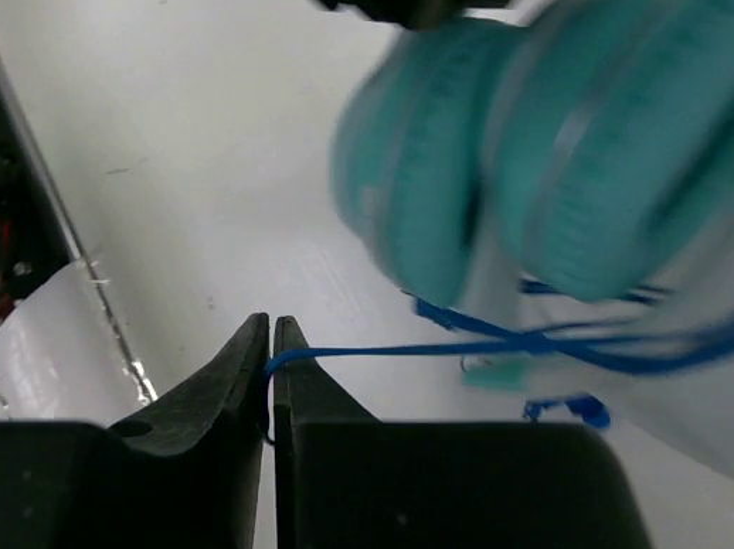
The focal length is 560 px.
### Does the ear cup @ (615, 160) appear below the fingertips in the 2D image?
no

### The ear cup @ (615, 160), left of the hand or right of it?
right

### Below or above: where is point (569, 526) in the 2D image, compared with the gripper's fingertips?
below

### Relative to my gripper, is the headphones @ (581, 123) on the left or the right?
right

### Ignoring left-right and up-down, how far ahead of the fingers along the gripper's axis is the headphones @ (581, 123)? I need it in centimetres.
1.0

